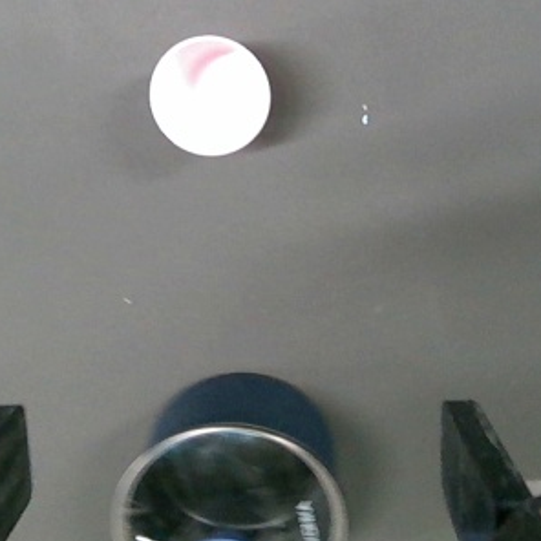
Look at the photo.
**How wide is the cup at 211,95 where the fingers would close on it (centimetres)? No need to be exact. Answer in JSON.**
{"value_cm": 8}

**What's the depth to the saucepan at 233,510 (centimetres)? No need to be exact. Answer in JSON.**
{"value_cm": 57}

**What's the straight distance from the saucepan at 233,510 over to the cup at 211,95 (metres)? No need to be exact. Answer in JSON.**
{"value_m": 0.34}

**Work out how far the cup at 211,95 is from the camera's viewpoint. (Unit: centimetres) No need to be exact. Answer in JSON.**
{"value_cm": 47}

